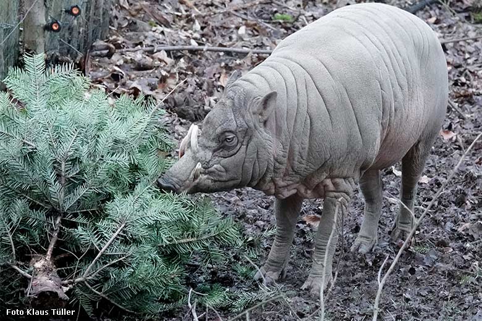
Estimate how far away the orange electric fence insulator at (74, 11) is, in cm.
1428.9
